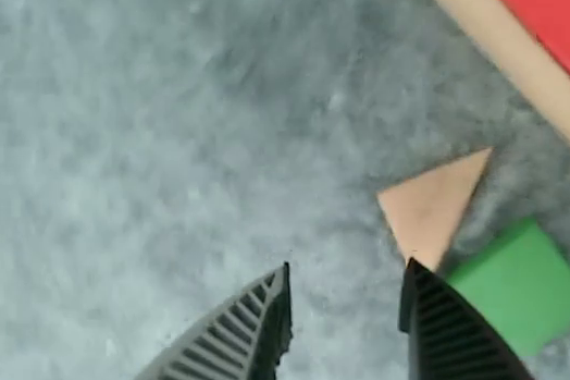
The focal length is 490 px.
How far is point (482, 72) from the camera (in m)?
0.148
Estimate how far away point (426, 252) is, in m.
0.158
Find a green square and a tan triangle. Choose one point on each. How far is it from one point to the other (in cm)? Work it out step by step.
Green square: at (521, 287), depth ≈ 15.2 cm
Tan triangle: at (432, 209), depth ≈ 15.4 cm
Offset in the image plane ≈ 3.6 cm
Depth offset = 15.4 - 15.2 = 0.2 cm
Straight-line distance = sqrt(offset in the image plane^2 + depth offset^2) = sqrt(3.6^2 + 0.2^2) = 3.6 cm
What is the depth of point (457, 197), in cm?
15.3
